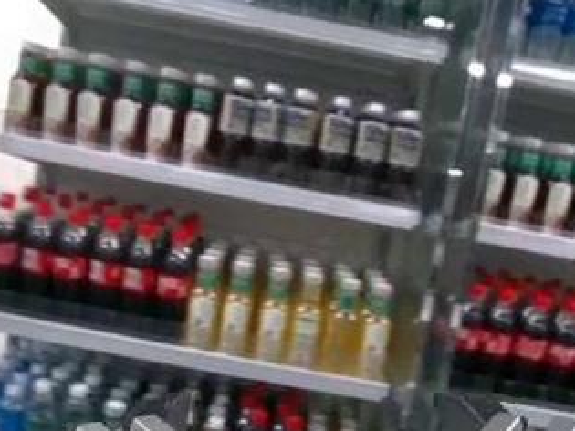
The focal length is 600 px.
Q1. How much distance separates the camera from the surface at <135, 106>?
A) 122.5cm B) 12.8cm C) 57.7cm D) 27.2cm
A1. A) 122.5cm

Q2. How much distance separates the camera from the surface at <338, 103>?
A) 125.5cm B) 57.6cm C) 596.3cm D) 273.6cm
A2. A) 125.5cm

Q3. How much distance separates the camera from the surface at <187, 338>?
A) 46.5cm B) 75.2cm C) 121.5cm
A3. C) 121.5cm

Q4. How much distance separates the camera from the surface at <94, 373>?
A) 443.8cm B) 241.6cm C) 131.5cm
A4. C) 131.5cm

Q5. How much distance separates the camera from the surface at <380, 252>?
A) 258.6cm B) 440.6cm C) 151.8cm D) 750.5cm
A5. C) 151.8cm

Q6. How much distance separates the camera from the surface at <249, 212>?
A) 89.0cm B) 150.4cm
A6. B) 150.4cm

